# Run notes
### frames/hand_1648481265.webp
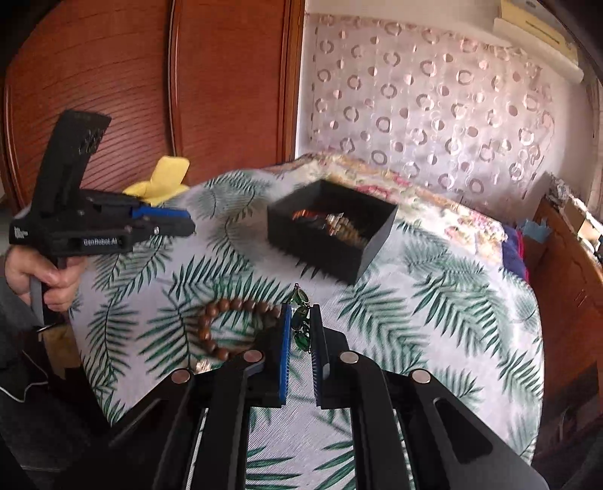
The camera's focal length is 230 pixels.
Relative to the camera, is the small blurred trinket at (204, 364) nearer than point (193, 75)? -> Yep.
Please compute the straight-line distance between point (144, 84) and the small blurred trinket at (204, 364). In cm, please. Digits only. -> 96.8
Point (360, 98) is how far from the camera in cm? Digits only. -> 169.1
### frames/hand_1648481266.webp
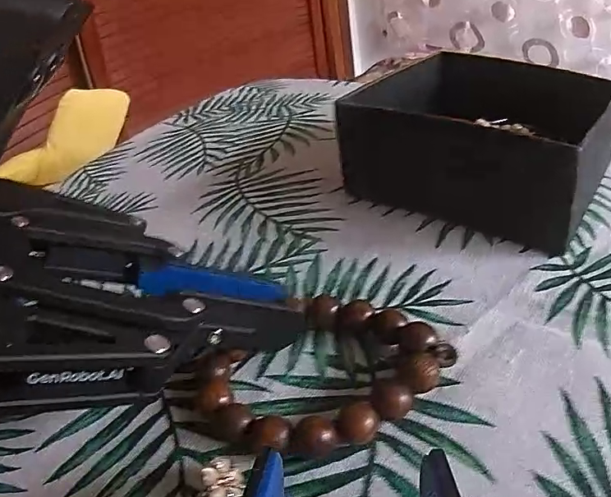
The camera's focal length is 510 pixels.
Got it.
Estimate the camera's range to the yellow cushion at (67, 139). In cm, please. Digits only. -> 63.3
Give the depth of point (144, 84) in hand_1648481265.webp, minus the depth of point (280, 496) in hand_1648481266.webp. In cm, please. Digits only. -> 43.7
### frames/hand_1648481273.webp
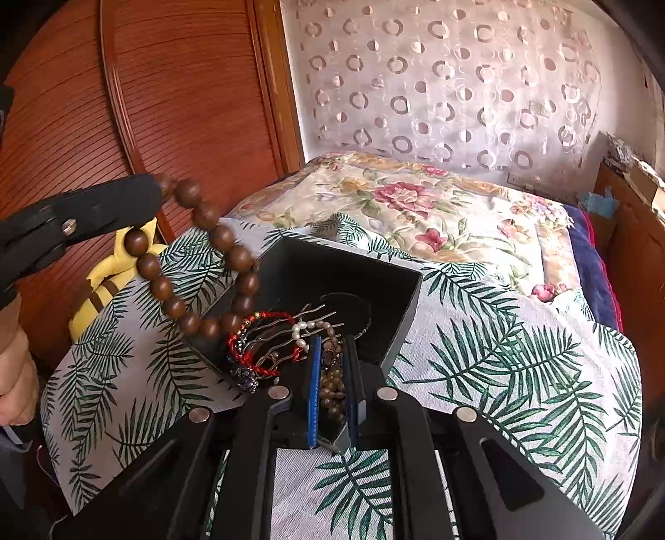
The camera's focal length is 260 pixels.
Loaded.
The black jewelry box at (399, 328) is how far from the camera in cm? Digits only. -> 14.3
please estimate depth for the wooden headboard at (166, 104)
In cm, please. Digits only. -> 59.5
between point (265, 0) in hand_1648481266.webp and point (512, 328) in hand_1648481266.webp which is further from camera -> point (265, 0) in hand_1648481266.webp
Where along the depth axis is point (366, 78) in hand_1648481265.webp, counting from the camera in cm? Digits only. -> 154.7
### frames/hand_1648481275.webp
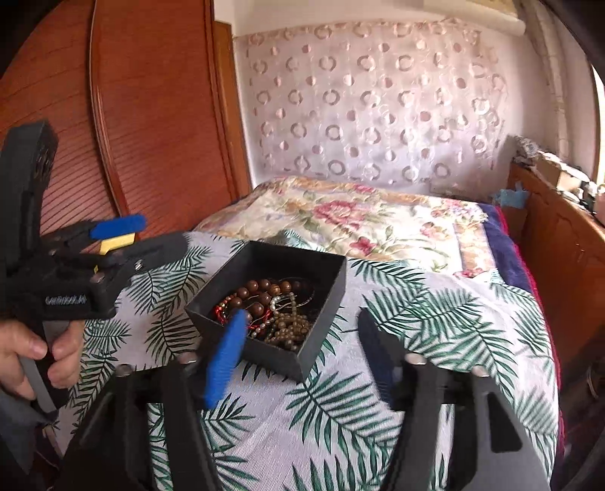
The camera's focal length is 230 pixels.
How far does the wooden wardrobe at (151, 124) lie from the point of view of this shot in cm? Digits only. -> 72.8
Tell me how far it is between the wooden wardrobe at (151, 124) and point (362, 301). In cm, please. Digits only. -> 105.0
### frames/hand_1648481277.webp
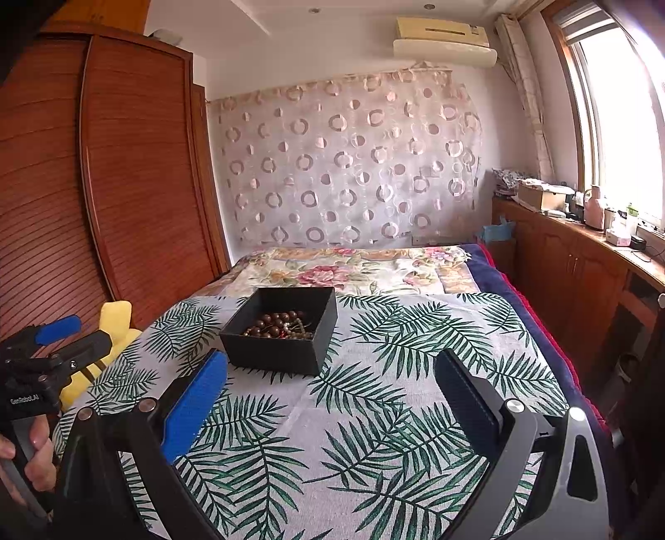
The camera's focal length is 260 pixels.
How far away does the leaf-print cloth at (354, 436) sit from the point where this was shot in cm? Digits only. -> 21.2
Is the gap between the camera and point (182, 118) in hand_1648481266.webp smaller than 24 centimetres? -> Nope.
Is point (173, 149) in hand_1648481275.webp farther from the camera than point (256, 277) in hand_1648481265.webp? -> Yep.
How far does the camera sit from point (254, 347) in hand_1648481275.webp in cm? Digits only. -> 17.9
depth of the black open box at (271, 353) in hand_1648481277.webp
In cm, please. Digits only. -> 29.2
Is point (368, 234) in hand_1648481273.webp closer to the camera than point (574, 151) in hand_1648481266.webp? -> Nope.
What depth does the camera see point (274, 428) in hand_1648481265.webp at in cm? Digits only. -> 13.8
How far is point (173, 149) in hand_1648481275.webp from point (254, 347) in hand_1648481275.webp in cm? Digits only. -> 106.1
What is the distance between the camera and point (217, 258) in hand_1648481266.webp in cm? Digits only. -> 25.9
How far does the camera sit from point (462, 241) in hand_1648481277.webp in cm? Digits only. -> 200.8
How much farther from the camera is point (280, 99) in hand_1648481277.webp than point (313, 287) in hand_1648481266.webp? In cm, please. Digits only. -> 154.3
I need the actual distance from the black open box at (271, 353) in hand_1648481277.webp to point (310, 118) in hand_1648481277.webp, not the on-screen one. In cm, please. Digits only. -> 209.6
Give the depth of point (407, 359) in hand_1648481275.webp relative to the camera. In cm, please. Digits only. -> 7.3
